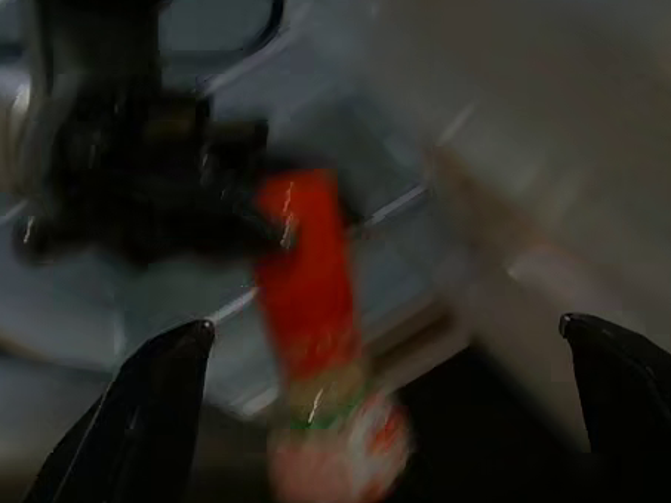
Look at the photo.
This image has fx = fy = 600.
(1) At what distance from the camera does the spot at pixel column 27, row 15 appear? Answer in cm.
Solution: Close to 18.1 cm.
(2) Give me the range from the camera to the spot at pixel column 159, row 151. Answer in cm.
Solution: The camera is 19.6 cm from the spot at pixel column 159, row 151.
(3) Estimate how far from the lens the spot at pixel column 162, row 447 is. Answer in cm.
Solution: Its depth is about 8.2 cm.
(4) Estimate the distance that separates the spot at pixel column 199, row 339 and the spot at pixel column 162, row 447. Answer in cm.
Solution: ~2.4 cm
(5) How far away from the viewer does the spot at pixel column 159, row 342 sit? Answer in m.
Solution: Approximately 0.096 m.
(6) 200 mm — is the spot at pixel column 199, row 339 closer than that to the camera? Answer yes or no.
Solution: yes
